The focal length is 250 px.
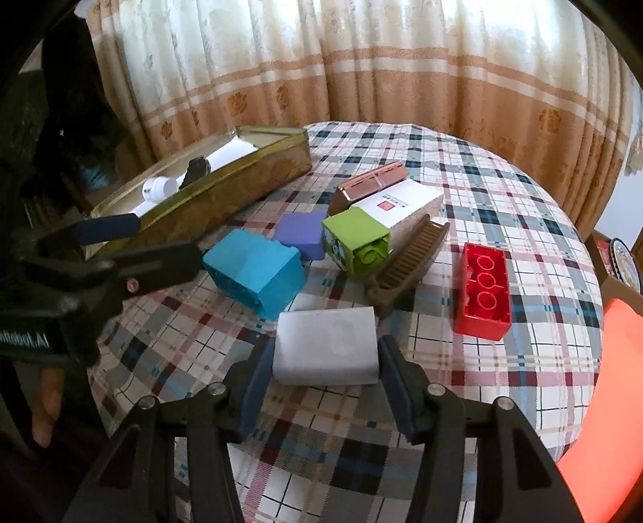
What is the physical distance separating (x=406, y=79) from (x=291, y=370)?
635 millimetres

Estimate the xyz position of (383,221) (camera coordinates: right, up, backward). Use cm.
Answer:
(4.3, 4.0, -17.0)

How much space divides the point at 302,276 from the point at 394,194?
103 mm

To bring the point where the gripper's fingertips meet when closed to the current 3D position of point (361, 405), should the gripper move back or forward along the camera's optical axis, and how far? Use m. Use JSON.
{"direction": "back", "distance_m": 0.020}

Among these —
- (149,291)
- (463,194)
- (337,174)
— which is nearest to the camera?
(149,291)

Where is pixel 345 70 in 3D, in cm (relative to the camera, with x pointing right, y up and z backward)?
(5.2, 52.3, -46.1)

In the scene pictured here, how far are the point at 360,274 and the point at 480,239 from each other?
0.372ft

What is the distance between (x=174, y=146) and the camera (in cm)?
79.3

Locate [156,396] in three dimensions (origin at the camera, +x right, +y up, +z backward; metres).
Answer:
(-0.104, -0.074, -0.114)

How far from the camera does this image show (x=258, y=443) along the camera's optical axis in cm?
9.7

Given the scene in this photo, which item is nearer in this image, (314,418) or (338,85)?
(314,418)

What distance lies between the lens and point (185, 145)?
80.8cm

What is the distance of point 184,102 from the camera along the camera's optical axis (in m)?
0.677

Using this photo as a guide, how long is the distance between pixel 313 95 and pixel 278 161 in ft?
1.562

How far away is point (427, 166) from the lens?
0.901 ft

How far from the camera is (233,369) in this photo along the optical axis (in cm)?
8.6

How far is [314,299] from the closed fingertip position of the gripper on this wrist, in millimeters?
40

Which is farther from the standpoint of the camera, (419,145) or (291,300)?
(419,145)

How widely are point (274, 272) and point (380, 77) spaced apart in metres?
0.584

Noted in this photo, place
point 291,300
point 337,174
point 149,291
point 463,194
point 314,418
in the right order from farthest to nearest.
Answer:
point 337,174 > point 463,194 > point 291,300 > point 314,418 > point 149,291

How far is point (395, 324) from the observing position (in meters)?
0.142

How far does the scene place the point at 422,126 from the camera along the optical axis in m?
0.492

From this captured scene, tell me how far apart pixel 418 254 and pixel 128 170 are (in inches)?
56.97

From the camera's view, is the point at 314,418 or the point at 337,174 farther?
the point at 337,174

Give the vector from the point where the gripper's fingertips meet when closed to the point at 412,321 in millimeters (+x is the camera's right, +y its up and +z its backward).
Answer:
(52, 10, -12)

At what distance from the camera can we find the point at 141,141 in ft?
2.550

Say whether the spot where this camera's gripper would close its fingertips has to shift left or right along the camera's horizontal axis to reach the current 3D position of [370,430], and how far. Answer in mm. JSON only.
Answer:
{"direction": "right", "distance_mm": 21}
